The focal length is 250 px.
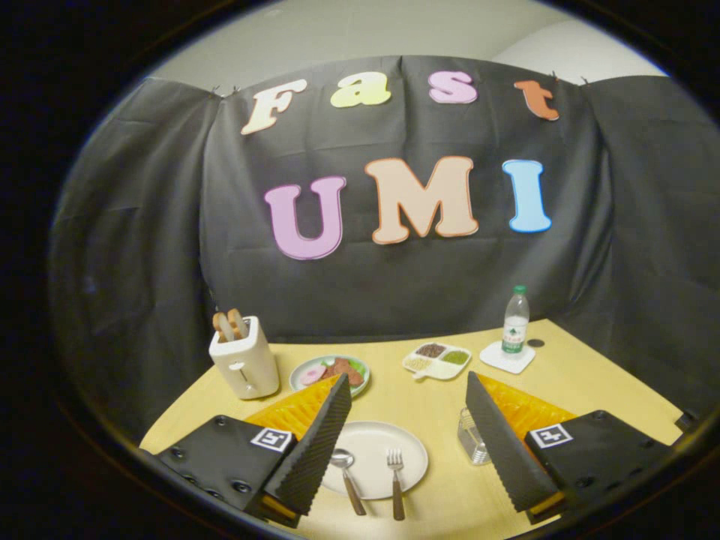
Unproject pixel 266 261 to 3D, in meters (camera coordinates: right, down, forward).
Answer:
(-0.354, -0.039, 0.881)

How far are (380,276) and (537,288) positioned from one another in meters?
0.58

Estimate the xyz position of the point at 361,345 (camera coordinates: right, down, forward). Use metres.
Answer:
(-0.001, 0.297, 0.817)

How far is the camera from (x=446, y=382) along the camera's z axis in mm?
518

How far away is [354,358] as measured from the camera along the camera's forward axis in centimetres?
66.2

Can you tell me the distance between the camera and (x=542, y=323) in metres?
0.71

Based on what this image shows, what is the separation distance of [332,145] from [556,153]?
2.820 ft

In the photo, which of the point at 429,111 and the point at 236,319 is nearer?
the point at 236,319

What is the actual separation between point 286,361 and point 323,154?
2.658 feet

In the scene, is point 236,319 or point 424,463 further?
point 236,319

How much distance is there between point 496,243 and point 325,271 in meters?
0.61

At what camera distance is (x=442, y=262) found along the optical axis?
794mm

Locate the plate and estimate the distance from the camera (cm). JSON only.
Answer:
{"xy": [408, 442], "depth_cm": 32.3}

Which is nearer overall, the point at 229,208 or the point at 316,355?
the point at 316,355

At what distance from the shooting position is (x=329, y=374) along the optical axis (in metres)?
0.58

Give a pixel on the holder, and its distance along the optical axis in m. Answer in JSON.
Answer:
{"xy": [473, 438], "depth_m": 0.259}

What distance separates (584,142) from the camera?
542mm

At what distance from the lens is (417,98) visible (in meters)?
0.68

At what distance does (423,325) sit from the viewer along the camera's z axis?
0.85 meters
